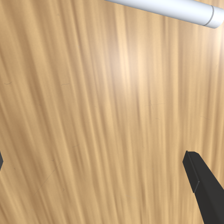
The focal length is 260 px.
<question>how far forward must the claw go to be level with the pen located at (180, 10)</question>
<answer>2.1 in from the fingertips.</answer>
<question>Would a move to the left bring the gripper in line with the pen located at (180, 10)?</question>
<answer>No.</answer>
